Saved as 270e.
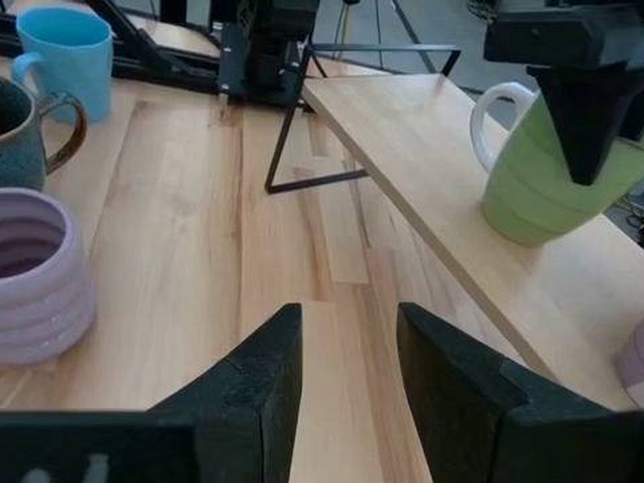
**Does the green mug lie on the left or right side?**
Right

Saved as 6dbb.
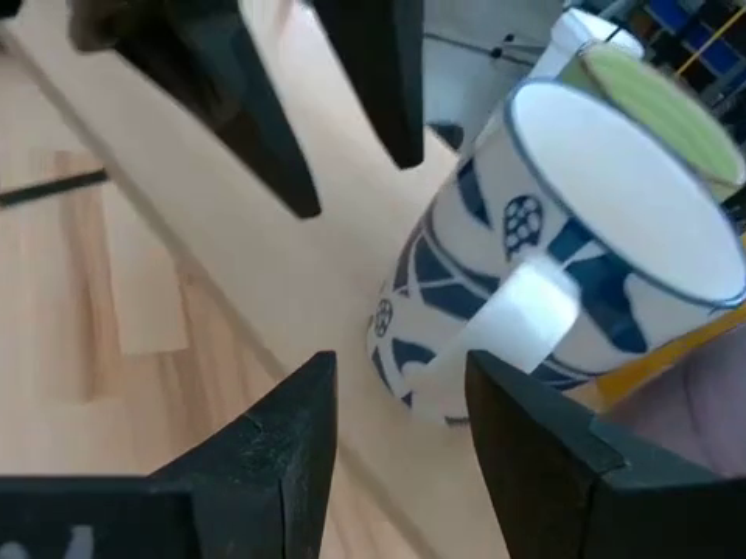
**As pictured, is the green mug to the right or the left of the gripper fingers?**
Right

